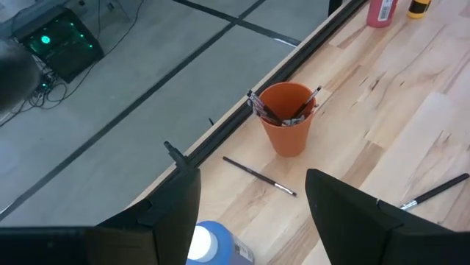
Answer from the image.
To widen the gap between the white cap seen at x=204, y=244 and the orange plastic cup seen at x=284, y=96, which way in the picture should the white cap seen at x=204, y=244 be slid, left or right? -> left
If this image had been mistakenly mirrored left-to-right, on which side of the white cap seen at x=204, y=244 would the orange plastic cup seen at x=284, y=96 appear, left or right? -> left
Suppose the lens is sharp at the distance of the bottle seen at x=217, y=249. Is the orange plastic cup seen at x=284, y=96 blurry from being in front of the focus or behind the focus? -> behind the focus
